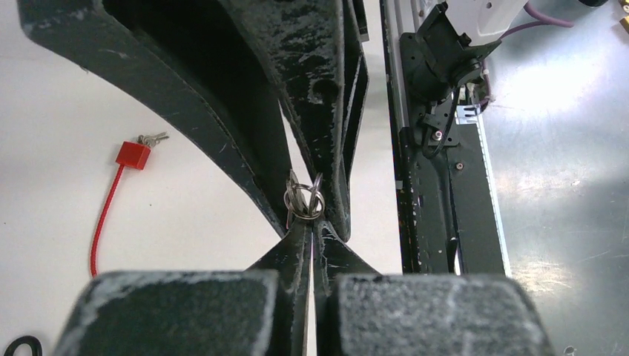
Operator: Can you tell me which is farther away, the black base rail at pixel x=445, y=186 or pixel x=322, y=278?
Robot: The black base rail at pixel x=445, y=186
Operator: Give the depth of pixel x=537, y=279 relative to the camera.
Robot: 17.1 inches
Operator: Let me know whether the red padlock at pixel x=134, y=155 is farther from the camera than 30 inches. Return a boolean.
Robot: False
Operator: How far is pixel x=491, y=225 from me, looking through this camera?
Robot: 17.7 inches
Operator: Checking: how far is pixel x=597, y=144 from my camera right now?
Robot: 19.8 inches
